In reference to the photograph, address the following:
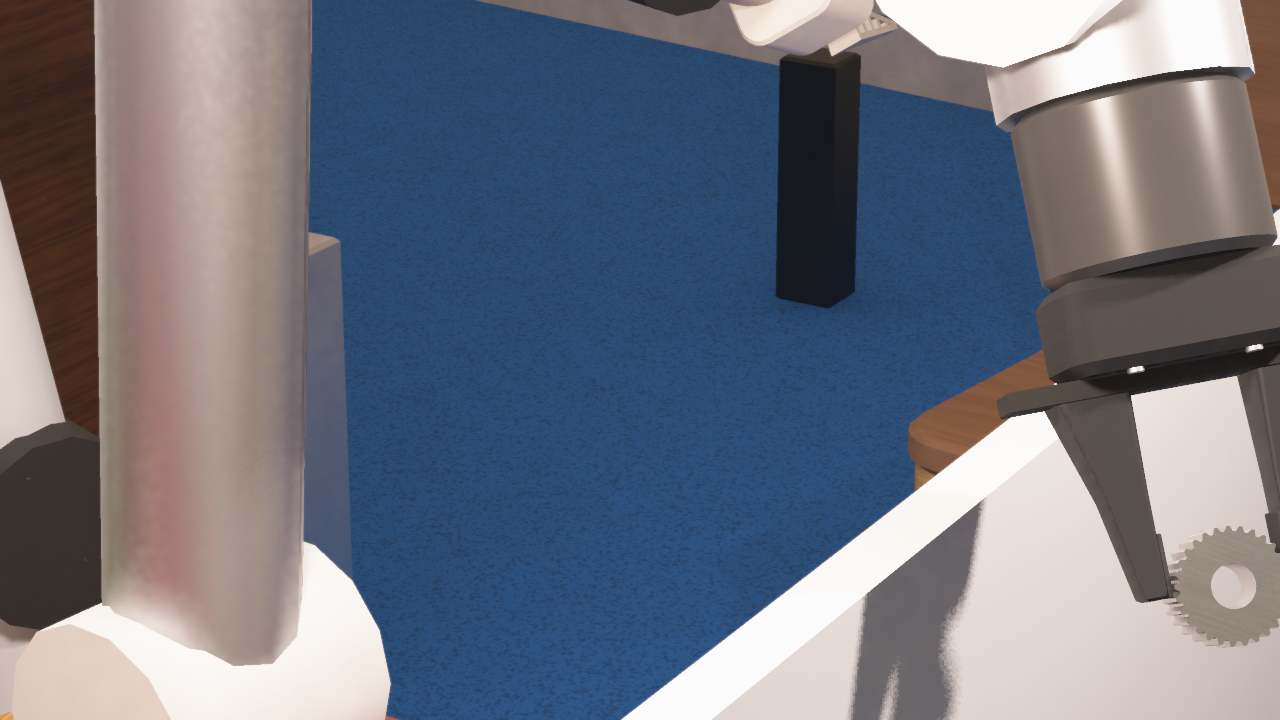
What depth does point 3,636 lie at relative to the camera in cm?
137.1

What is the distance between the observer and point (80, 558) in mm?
1360

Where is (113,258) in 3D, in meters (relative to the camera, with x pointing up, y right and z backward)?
(0.035, -0.183, -1.098)

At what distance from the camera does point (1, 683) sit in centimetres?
138.0

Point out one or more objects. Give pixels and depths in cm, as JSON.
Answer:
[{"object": "gear", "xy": [1197, 592], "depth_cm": 87.6}]

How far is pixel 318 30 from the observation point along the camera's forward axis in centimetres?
510.0

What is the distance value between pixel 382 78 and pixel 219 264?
12.419ft

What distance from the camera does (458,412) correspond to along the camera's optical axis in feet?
11.77

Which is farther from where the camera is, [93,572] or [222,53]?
[93,572]

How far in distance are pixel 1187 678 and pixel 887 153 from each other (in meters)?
3.35

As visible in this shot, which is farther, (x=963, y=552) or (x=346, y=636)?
(x=346, y=636)

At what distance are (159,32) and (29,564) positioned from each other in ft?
1.20

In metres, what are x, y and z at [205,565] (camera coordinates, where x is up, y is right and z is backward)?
(-0.074, -0.156, -1.134)

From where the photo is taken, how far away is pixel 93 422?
2.93 meters

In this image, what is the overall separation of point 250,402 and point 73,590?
0.28 m

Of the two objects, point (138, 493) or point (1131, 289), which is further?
point (138, 493)

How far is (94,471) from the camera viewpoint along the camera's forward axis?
4.436 ft

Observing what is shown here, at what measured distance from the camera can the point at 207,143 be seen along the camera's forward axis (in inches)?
42.05
